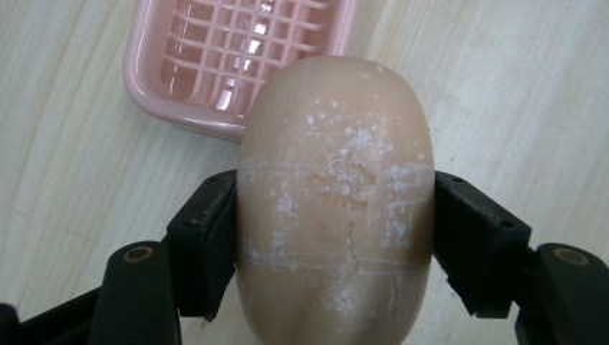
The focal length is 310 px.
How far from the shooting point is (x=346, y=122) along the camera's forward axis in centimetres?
7.5

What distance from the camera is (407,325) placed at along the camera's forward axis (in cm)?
8.2

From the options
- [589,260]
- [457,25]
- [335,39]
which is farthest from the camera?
[457,25]

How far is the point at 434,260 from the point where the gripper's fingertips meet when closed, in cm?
7.7

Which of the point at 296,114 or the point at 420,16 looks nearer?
the point at 296,114

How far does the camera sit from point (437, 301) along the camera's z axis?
156 mm

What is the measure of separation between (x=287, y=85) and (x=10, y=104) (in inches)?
6.49

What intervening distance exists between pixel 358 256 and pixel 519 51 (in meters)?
0.146

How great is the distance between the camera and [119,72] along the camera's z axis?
0.514 ft

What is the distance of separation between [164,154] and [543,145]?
0.189m

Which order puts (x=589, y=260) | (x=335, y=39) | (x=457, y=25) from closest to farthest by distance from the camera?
(x=589, y=260), (x=335, y=39), (x=457, y=25)

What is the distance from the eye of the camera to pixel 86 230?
0.158 metres

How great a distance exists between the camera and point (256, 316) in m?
0.081

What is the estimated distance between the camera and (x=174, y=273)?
6.9 cm

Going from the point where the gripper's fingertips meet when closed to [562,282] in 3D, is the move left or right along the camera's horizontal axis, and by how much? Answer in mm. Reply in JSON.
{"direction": "right", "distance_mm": 38}

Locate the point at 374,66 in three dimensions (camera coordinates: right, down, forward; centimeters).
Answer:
(1.9, -2.9, 8.5)

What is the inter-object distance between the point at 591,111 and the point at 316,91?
15.8 cm

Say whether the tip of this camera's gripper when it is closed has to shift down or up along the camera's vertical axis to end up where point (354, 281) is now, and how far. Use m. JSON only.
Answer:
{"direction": "down", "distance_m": 0.018}

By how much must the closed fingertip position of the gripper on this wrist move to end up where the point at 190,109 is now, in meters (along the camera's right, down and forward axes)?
(-0.055, -0.033, 0.011)

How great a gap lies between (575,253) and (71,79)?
8.20 inches

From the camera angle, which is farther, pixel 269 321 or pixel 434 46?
pixel 434 46

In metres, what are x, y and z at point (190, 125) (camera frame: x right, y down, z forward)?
(-0.046, -0.019, 0.125)

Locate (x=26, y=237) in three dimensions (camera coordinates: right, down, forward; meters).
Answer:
(-0.142, 0.033, 0.158)

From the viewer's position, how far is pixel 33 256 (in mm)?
159

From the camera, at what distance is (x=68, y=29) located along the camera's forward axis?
6.17 inches

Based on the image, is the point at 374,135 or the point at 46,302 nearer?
the point at 374,135

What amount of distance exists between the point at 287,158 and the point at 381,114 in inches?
1.00
